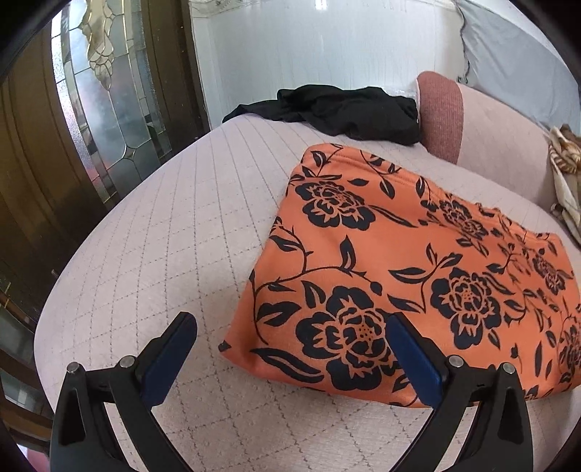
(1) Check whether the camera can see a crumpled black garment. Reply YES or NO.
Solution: YES
